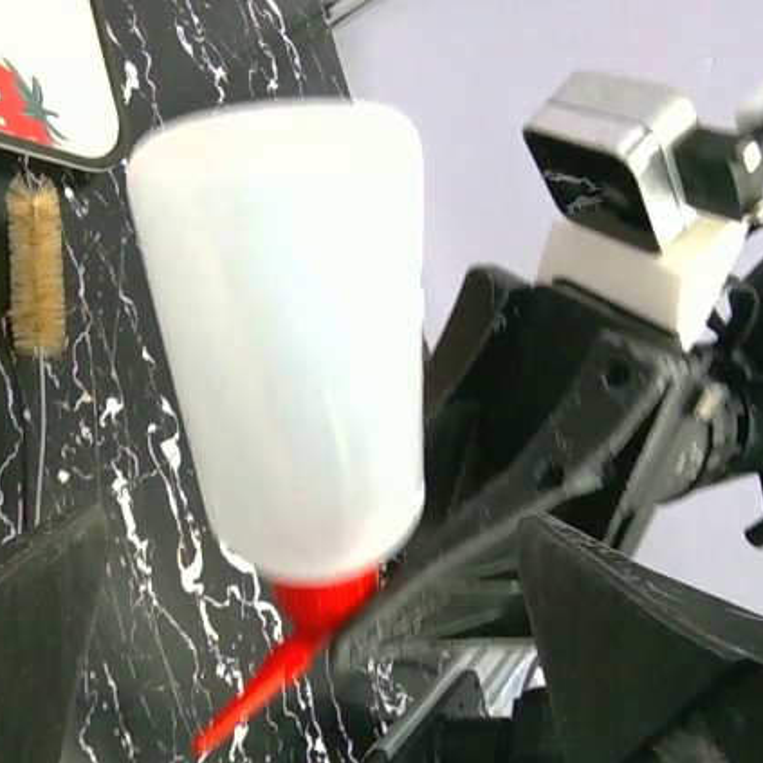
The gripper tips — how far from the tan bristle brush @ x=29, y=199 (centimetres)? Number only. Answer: 30.1
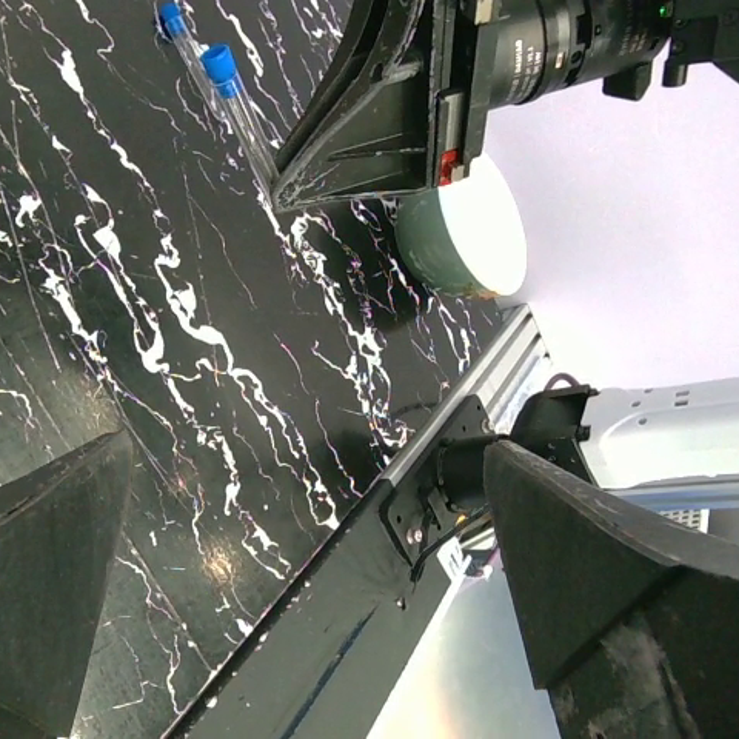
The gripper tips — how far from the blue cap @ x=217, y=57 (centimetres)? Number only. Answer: 18.4
